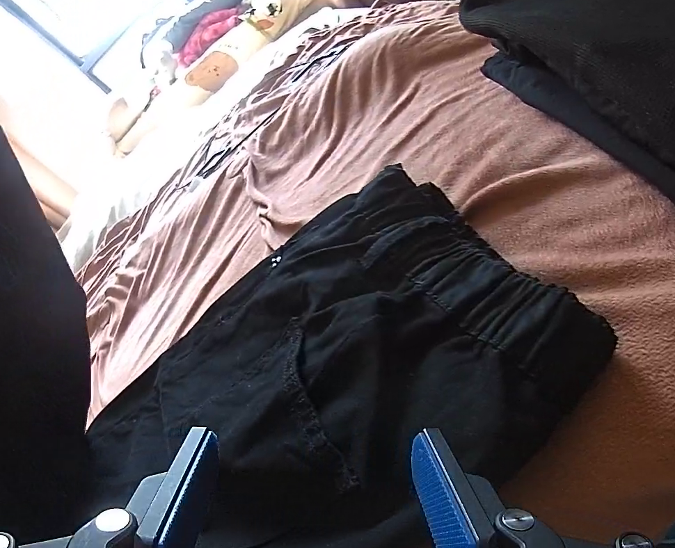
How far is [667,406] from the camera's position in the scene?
141 millimetres

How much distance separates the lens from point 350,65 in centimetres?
57.3

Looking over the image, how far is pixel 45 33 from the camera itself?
1.70m

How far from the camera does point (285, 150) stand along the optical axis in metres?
0.59

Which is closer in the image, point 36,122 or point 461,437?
point 461,437

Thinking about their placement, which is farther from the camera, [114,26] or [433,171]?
[114,26]

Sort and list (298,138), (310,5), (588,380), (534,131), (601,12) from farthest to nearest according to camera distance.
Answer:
(310,5) > (298,138) > (534,131) > (601,12) > (588,380)

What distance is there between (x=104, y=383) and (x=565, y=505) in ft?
1.91

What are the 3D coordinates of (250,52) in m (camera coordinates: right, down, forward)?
(-0.295, -0.804, 1.428)

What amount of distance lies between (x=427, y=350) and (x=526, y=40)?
231mm

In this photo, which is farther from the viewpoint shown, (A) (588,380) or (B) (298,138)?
(B) (298,138)

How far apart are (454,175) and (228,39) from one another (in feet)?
4.62

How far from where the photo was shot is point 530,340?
6.65 inches

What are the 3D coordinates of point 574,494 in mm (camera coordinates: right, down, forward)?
(98, 85, 145)

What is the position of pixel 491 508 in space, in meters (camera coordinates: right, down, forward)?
(0.032, 0.046, 0.077)

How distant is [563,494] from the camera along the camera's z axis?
0.15 meters

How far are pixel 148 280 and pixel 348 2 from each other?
1185 millimetres

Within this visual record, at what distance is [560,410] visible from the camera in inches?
6.01

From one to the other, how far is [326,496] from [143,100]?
1.73 meters

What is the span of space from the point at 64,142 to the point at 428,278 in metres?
1.82

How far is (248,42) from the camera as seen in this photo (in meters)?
1.41

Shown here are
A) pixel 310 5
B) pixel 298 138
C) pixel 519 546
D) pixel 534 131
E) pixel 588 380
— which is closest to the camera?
pixel 519 546

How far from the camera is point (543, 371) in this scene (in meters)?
0.16
